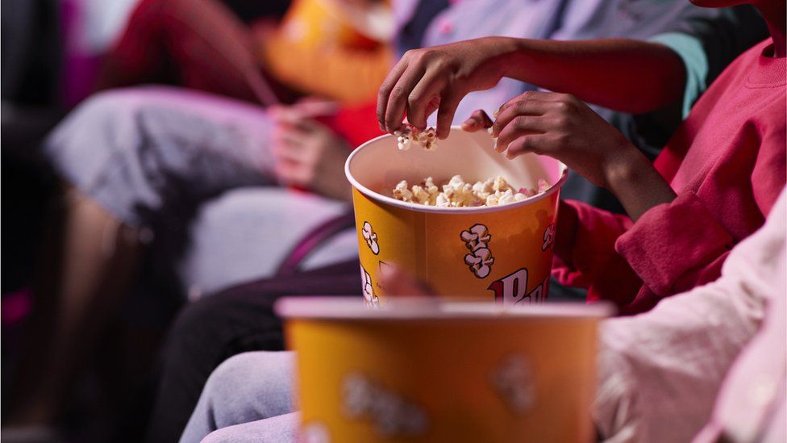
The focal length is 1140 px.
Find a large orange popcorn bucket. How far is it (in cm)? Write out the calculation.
Location: (443, 370)
Edges: (297, 365), (595, 375)
Apparent size = √((595 − 297)² + (375 − 365)²) = 298 px
Real size ≈ 18.6 cm
Depth = focal length × real size ÷ apparent size = 1140 × 18.6 ÷ 298 = 71.2 cm
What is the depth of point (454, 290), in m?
0.91
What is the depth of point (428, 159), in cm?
103.4
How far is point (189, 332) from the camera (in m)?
1.21
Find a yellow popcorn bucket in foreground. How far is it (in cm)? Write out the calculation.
Location: (455, 231)
Edges: (352, 194), (552, 243)
Apparent size = √((552 − 352)² + (243 − 194)²) = 206 px
Real size ≈ 16.4 cm
Depth = focal length × real size ÷ apparent size = 1140 × 16.4 ÷ 206 = 90.8 cm
